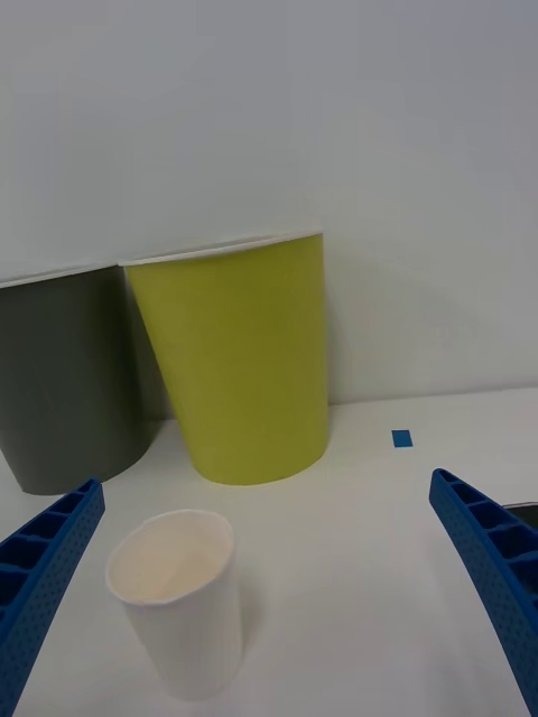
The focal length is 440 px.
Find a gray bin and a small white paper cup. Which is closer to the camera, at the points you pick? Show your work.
Gray bin: pixel (70, 392), depth ≈ 44.0 cm
Small white paper cup: pixel (198, 645), depth ≈ 22.5 cm
Compare the depths: 22.5 < 44.0
Closer: small white paper cup
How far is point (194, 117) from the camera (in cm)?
48.2
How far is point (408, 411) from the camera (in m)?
0.532
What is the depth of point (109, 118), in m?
0.499
